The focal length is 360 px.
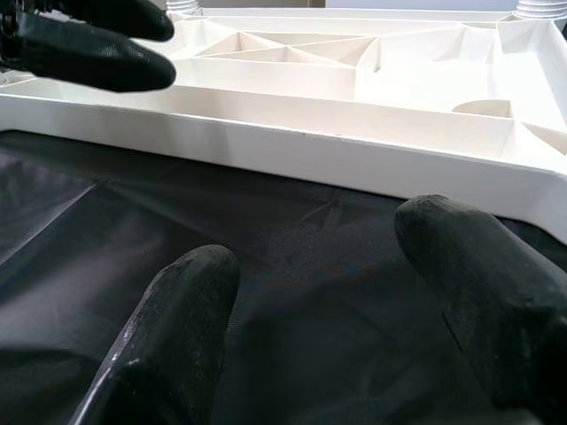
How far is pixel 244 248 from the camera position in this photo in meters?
0.161

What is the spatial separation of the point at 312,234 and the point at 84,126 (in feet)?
0.590

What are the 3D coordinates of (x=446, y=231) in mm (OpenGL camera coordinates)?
(35, -5, -76)

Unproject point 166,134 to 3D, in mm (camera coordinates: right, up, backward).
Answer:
(-69, 44, -211)

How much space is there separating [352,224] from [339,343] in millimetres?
59

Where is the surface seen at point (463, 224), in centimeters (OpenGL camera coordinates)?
(3.8, -0.3, -7.5)

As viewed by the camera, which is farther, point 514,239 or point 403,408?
point 403,408

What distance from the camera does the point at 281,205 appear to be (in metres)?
0.181

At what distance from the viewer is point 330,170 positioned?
0.578ft

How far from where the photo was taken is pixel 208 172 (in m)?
0.210

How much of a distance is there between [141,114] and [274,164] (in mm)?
86

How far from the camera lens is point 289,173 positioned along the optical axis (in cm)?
19.0

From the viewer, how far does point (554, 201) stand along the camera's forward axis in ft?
0.440

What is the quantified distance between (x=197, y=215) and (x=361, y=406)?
0.380ft

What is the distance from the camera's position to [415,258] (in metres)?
0.091

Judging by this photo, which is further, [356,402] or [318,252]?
[318,252]

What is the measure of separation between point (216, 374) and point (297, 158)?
0.399 ft

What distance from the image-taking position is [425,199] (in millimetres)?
92

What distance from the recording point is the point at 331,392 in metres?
0.111

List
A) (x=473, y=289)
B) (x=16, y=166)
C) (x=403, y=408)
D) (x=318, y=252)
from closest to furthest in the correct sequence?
1. (x=473, y=289)
2. (x=403, y=408)
3. (x=318, y=252)
4. (x=16, y=166)

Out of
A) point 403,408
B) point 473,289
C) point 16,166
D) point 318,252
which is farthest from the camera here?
point 16,166

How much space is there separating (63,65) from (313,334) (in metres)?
0.135

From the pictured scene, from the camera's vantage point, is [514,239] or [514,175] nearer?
[514,239]
